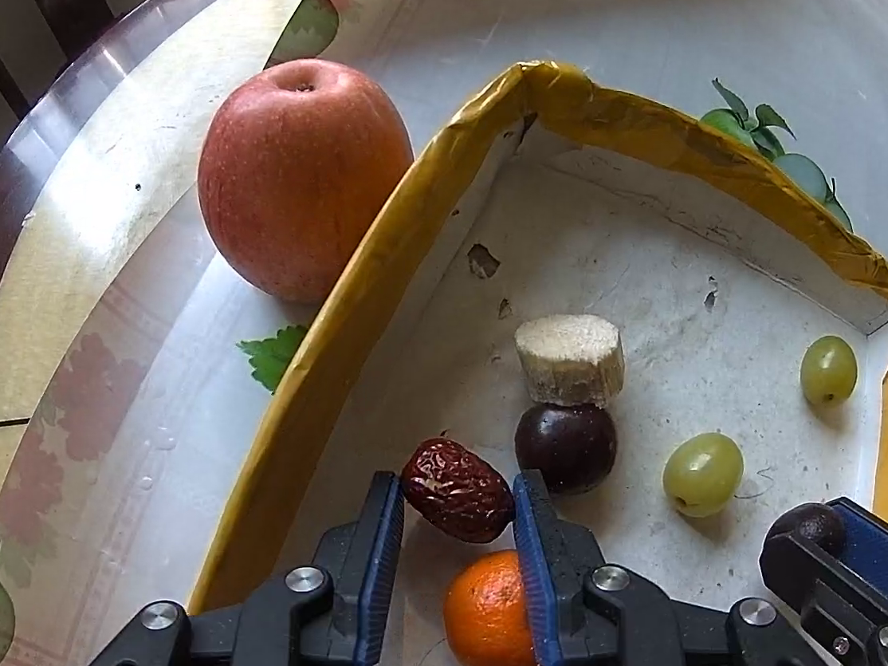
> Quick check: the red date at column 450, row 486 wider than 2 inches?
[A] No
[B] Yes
[A] No
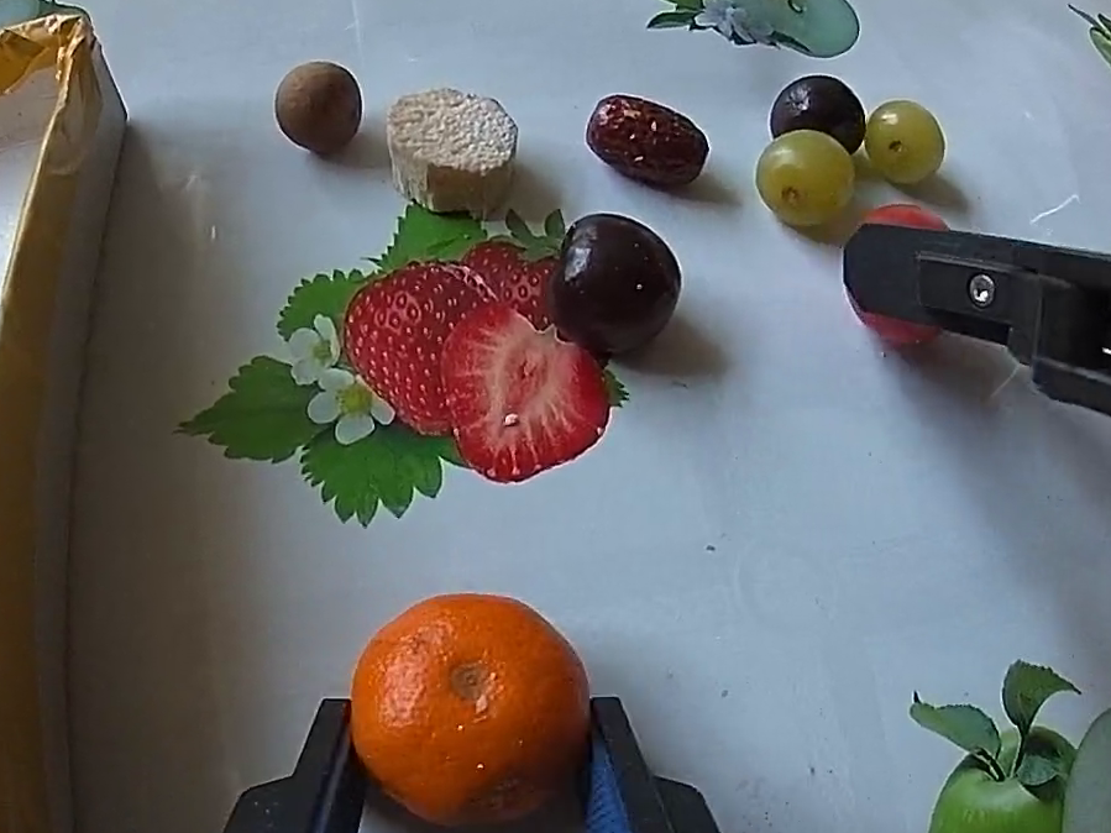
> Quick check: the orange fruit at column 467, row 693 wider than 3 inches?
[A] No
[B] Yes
[A] No
